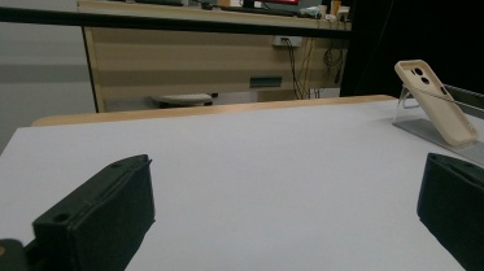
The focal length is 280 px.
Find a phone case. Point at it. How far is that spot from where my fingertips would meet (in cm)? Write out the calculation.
Where the fingertips would meet: pixel (278, 166), depth: about 11.4 cm
Phone case: pixel (456, 129), depth: about 43.3 cm
Forward = object depth - fingertip depth = 43.3 - 11.4 = 31.9 cm
Right of the fingertips: about 30.2 cm
Down from the fingertips: about -3.7 cm
Straight-line distance = sqrt(forward^2 + right^2 + down^2) = sqrt(31.9^2 + 30.2^2 + (-3.7)^2) = 44.1 cm
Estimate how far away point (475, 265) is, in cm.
7.4
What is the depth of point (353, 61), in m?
1.53
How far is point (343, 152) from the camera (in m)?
0.39
